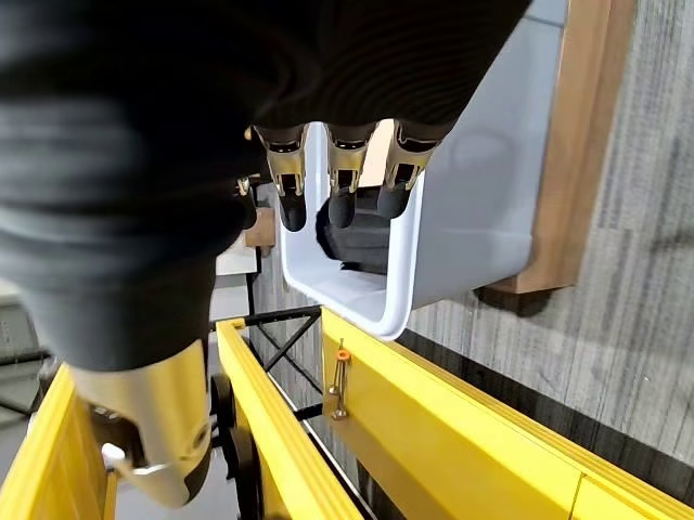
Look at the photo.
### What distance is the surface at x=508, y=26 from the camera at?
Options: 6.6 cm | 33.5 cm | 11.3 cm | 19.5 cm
6.6 cm

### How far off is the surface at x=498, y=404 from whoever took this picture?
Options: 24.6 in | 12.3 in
24.6 in

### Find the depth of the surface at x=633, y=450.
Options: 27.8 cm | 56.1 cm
56.1 cm

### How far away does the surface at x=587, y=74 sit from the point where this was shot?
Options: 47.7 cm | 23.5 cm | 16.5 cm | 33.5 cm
47.7 cm

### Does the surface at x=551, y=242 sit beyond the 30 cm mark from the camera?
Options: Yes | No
Yes

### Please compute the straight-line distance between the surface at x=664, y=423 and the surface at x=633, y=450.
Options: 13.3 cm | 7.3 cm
7.3 cm

